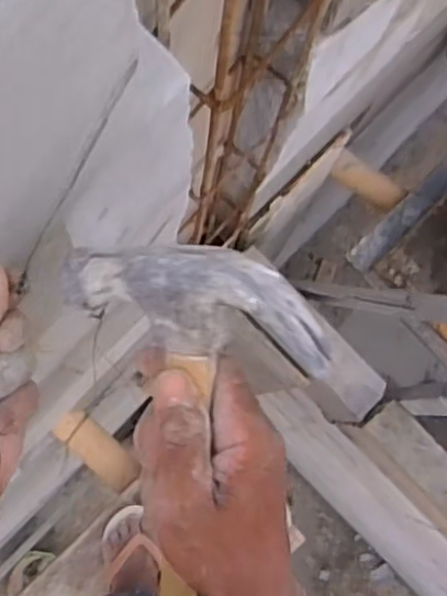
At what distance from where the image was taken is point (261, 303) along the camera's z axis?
30.0 cm

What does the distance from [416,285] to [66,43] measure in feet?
3.78

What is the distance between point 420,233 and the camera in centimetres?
141.1

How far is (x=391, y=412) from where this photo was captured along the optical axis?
1253 mm

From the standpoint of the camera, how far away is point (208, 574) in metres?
0.30

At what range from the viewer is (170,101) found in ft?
1.47

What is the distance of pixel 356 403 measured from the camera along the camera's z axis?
1256 millimetres

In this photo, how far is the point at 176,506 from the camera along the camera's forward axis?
29.5cm

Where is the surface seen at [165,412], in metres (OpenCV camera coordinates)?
(-0.027, 0.053, 0.316)

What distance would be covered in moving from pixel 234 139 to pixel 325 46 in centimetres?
28.0

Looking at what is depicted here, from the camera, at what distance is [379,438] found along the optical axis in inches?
49.30

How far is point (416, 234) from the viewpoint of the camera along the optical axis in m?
1.36

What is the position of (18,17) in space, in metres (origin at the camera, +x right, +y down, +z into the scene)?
(-0.068, -0.090, 0.250)

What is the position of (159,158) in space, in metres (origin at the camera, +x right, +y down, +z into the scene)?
(-0.046, -0.094, 0.519)
